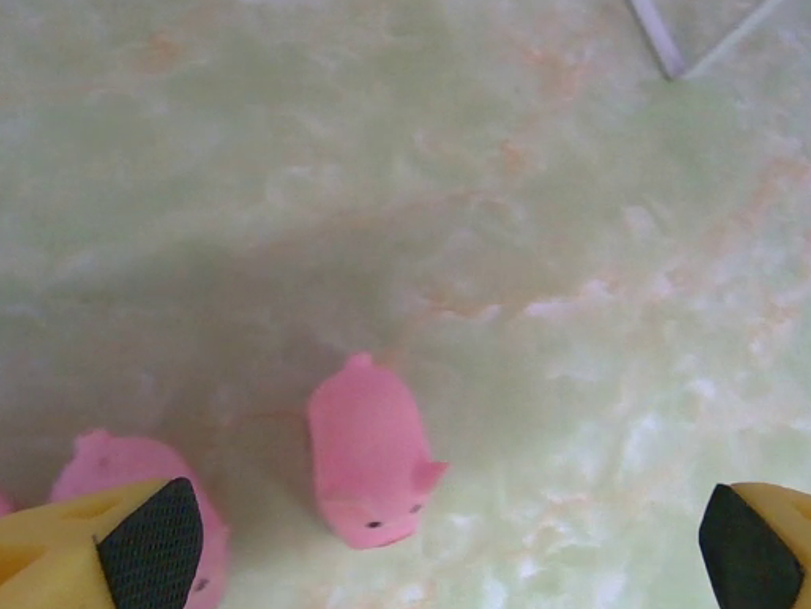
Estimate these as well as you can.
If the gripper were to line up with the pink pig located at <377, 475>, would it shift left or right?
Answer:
Left
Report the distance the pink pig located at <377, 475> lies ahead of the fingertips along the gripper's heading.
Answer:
1.6 inches
